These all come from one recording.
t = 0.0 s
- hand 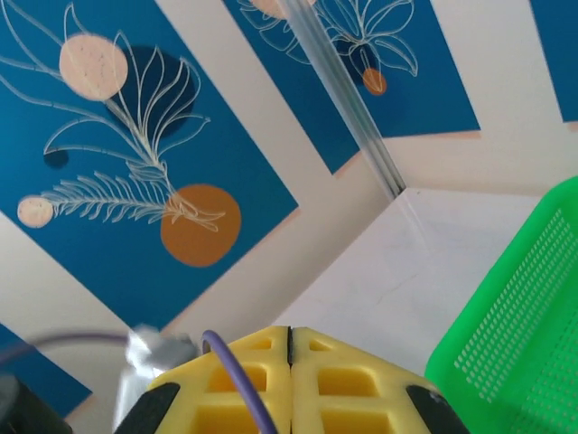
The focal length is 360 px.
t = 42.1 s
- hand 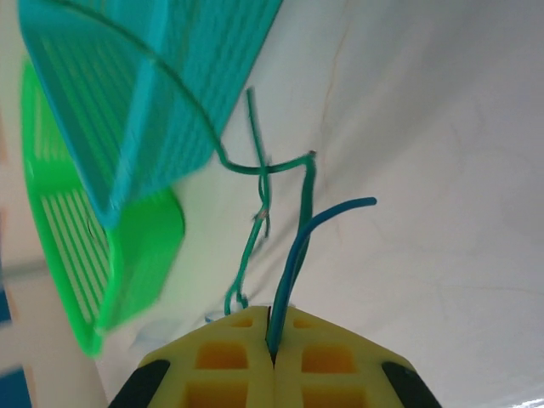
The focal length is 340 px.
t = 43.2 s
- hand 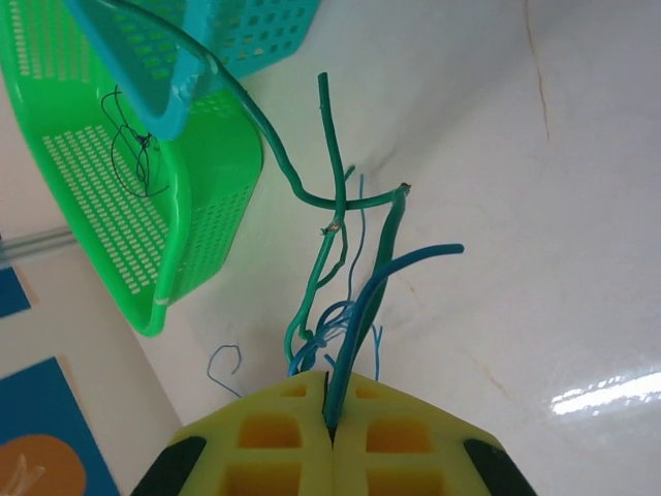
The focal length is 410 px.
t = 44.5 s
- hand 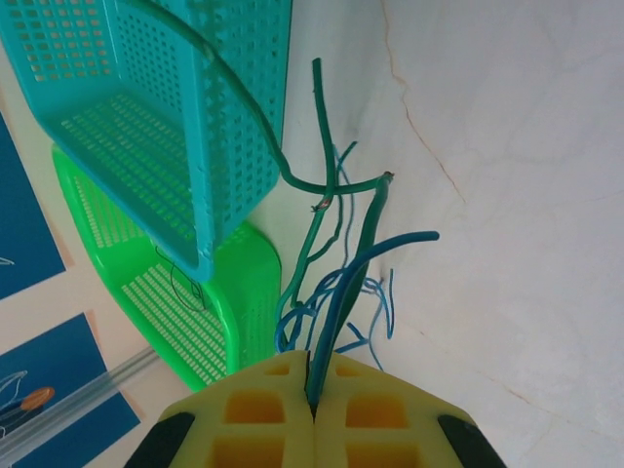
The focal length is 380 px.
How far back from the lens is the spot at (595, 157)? 6.8in
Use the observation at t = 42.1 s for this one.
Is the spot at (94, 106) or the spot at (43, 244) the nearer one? the spot at (94, 106)
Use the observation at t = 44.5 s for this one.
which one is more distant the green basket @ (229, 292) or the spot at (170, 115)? the spot at (170, 115)
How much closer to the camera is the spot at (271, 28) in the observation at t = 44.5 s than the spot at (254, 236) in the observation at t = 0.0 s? 20.1in
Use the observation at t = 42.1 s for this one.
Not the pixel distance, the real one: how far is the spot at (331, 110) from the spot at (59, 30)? 15.6in
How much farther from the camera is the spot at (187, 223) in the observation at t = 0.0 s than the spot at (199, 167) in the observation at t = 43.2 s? 16.2in
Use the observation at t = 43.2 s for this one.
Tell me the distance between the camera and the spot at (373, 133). 9.8in
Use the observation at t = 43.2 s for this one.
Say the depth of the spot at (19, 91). 18.5in
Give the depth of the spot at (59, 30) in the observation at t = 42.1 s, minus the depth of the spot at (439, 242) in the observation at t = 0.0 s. -8.4in
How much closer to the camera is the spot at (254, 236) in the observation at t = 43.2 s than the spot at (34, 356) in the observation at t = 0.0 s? 8.3in
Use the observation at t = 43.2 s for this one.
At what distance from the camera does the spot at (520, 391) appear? 9.2in
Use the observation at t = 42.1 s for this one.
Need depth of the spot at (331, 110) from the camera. 8.9in
